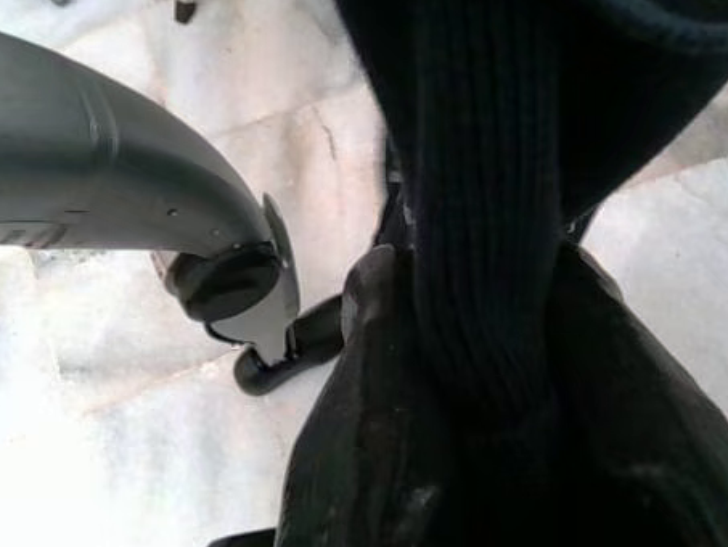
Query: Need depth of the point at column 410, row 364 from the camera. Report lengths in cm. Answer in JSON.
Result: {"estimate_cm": 6.3}
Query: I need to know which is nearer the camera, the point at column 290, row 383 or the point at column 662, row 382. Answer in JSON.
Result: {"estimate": "point at column 662, row 382"}
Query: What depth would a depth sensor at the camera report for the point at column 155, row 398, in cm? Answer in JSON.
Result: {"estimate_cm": 80.9}
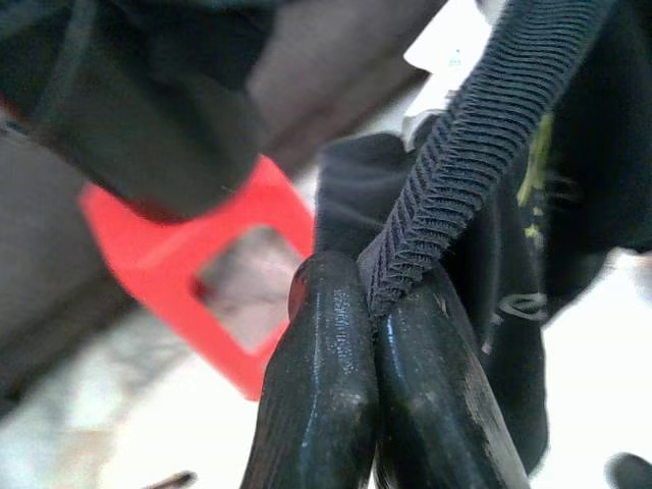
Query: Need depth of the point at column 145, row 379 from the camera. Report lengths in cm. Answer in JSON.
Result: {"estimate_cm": 90.6}
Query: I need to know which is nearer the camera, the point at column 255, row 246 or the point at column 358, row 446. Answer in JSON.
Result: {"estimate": "point at column 358, row 446"}
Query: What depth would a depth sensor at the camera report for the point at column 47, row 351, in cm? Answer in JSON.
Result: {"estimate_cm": 88.6}
